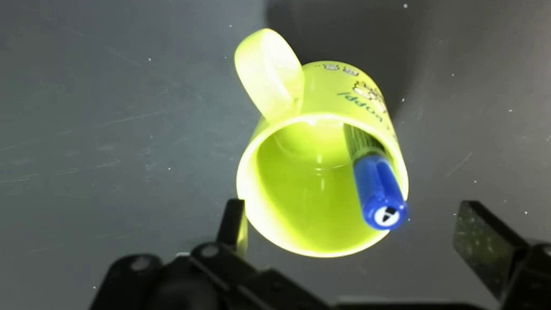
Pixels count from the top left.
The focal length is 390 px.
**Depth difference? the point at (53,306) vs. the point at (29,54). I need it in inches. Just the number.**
5.7

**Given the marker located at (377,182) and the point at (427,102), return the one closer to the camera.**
marker located at (377,182)

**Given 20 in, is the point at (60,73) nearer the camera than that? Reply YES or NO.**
YES.

